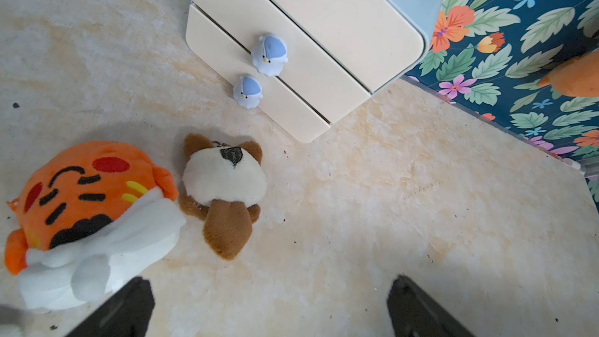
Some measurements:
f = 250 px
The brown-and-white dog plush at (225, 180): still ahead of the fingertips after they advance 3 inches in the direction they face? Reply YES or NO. YES
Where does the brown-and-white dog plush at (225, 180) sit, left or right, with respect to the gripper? left
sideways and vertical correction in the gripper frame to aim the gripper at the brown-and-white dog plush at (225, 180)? 1.6 inches to the left, 1.2 inches down
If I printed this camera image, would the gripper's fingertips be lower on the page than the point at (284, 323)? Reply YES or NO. NO
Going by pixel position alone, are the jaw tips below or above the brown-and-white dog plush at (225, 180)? below
